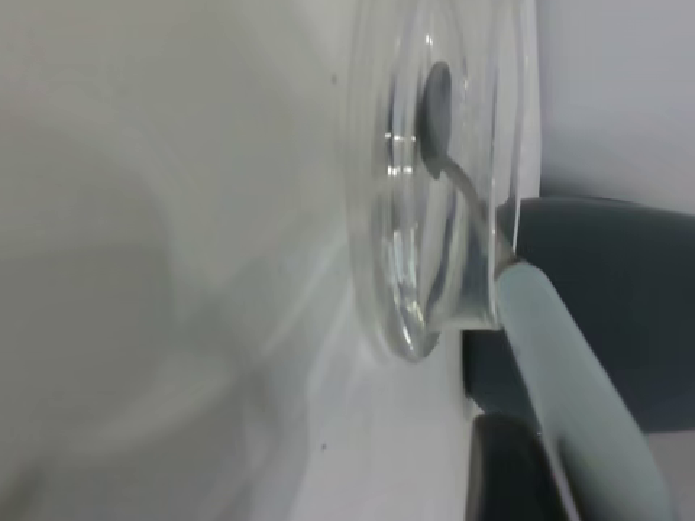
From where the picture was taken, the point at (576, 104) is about 891 millimeters away.
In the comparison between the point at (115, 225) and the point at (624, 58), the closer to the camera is the point at (115, 225).
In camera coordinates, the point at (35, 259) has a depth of 68 millimeters.
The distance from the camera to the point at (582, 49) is 800 millimeters.
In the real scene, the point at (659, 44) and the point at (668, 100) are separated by 102 millimeters, point to point.
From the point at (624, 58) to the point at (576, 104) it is 87 millimeters.
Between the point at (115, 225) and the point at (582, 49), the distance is 779 millimeters.
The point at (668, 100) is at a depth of 874 millimeters.
